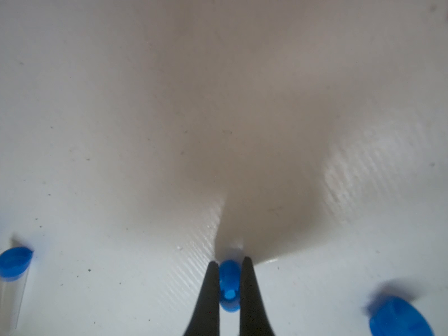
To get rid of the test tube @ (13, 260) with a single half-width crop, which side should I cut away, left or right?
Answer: left
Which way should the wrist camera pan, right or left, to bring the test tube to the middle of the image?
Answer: left
